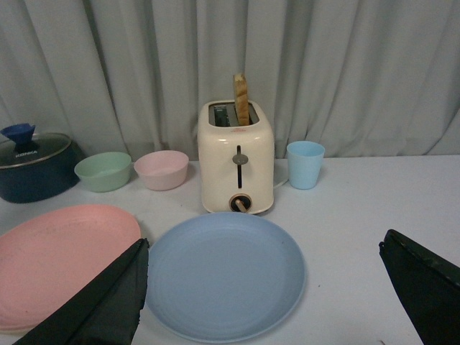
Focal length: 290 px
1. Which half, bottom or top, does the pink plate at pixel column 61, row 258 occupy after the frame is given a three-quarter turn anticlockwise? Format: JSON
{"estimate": "top"}
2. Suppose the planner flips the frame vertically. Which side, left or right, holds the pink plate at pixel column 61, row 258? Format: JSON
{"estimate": "left"}
